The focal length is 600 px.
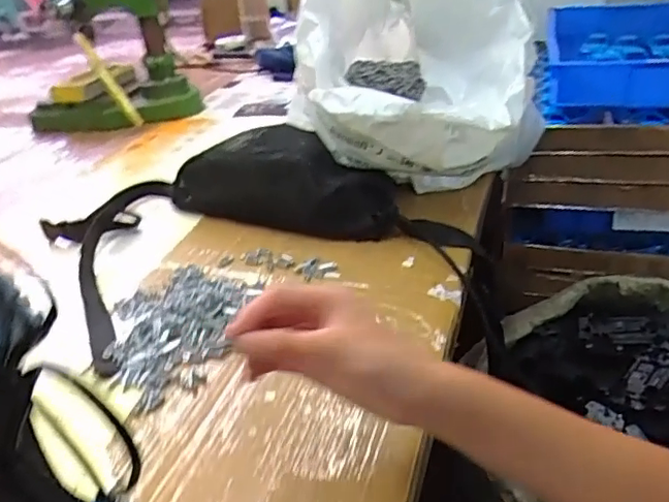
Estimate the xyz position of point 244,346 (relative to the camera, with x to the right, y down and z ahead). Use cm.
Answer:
(-5.3, 5.6, 35.5)

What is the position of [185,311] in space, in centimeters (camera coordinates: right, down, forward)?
(-13.5, 5.4, 54.4)

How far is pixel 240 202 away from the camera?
0.694 metres

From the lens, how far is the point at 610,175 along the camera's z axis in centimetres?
101.9

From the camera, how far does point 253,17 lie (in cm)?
158.3

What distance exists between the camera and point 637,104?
1007mm

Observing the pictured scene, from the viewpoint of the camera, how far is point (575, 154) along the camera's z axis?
1.009m

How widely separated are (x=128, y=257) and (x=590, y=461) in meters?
0.541

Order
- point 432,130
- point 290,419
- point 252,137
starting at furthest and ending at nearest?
point 252,137
point 432,130
point 290,419

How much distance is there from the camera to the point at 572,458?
1.208 feet

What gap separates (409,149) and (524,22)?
0.765ft

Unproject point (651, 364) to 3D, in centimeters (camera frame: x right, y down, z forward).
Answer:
(40.0, 14.2, 75.9)

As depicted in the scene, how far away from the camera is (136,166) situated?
0.930 metres

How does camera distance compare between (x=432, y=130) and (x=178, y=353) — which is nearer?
(x=178, y=353)

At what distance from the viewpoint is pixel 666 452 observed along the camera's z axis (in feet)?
1.206

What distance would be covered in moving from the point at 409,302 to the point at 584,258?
0.677 metres

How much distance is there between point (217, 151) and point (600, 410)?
55.5 centimetres

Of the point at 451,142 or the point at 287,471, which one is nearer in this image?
the point at 287,471

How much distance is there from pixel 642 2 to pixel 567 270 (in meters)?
0.839

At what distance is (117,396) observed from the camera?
1.529ft

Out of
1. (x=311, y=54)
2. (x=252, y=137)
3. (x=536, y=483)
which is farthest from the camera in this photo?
(x=252, y=137)

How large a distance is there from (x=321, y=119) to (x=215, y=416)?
371mm

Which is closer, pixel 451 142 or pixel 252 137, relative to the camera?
pixel 451 142
